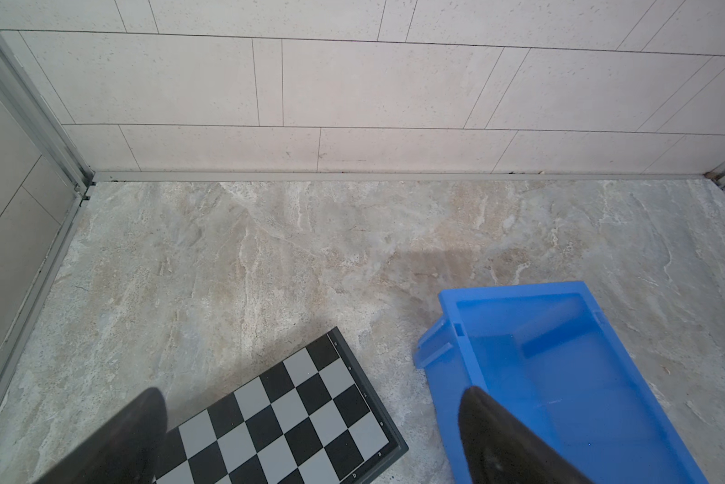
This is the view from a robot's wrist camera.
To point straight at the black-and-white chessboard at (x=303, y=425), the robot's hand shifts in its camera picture down.
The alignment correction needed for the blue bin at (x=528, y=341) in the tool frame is 252 mm to the right and 203 mm down.
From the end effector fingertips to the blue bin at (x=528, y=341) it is 381 mm.
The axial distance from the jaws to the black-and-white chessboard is 107 mm.
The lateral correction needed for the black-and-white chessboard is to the left.
